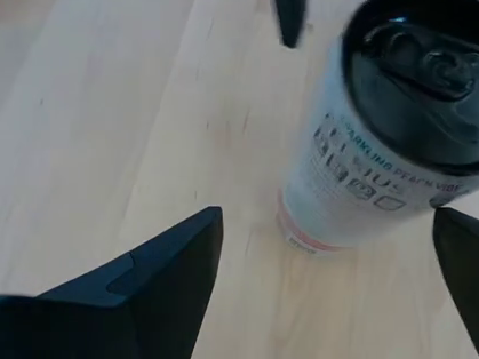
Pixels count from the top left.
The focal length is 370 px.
To center the can on the gripper's axis, what sideways and vertical motion is required? Give it in centimetres. 2 to the right / 3 up
